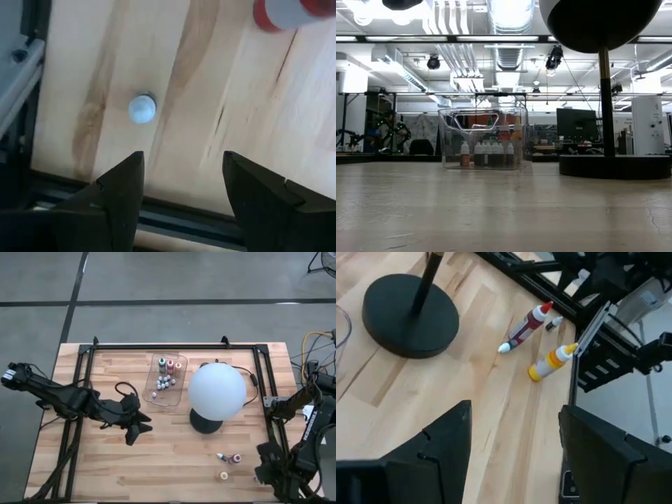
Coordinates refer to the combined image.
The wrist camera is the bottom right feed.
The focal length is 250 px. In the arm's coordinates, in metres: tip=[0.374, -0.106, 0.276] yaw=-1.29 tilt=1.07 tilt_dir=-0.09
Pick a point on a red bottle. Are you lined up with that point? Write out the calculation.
Red bottle: at (527, 324)
Going straight down, the gripper lands at: (384, 491)
Gap right in the image ≈ 0.171 m
Gap up in the image ≈ 0.290 m
Image right, in the arm's axes = (cos(yaw), sin(yaw)) = (cos(-1.29), sin(-1.29)) = (0.277, -0.961)
Image up, in the arm's axes = (-sin(yaw), cos(yaw)) = (0.961, 0.277)
Move = gap right × image right + gap up × image up = 0.171 × (0.277, -0.961) + 0.290 × (0.961, 0.277) = (0.326, -0.084) m
Target = tip + move = (0.374, -0.106) + (0.326, -0.084) = (0.700, -0.190) m
Distance to move = √(0.326² + (-0.084)²) = 0.337 m
Lined up (within 0.02 m)? 0.337 ≥ 0.02, so no
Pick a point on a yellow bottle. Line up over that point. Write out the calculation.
Yellow bottle: at (550, 363)
Going straight down, the gripper lands at: (384, 491)
Gap right in the image ≈ 0.220 m
Gap up in the image ≈ 0.221 m
Image right, in the arm's axes = (cos(yaw), sin(yaw)) = (cos(-1.29), sin(-1.29)) = (0.277, -0.961)
Image up, in the arm's axes = (-sin(yaw), cos(yaw)) = (0.961, 0.277)
Move = gap right × image right + gap up × image up = 0.220 × (0.277, -0.961) + 0.221 × (0.961, 0.277) = (0.273, -0.150) m
Target = tip + move = (0.374, -0.106) + (0.273, -0.150) = (0.647, -0.256) m
Distance to move = √(0.273² + (-0.150)²) = 0.311 m
Lined up before moving (within 0.02 m)? 0.311 ≥ 0.02, so no
